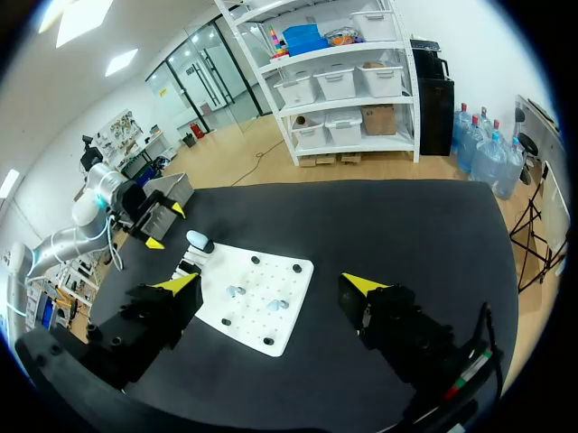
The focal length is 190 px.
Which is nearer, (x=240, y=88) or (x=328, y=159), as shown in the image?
(x=328, y=159)

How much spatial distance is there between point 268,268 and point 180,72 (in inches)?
183.24

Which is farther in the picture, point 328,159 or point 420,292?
point 328,159

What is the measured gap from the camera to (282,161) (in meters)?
1.990

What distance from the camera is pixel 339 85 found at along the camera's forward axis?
109.3 cm

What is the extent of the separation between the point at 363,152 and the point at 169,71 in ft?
14.465

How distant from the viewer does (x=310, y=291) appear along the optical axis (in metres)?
0.261

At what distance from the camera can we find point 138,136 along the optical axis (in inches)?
129.85

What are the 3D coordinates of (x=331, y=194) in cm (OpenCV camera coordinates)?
(11.1, -3.2, 37.7)

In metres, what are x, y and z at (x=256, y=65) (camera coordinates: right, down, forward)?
(-0.162, -1.109, 1.143)

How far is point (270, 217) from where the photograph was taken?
0.397 m

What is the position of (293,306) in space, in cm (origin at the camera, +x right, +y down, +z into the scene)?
(2.4, 13.8, 25.0)

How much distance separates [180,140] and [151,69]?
7.145ft

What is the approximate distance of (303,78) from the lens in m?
1.163

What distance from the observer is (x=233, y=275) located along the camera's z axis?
324mm

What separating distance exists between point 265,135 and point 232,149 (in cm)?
54.6

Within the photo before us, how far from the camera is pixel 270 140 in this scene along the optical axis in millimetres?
2482

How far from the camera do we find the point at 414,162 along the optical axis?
1.268 m

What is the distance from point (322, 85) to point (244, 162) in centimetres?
142.5

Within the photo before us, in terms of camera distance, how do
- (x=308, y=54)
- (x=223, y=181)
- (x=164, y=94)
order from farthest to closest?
(x=164, y=94), (x=223, y=181), (x=308, y=54)

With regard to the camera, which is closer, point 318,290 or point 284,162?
point 318,290

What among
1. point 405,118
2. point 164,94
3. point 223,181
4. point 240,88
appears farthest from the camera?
point 164,94

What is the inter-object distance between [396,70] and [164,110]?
16.515ft
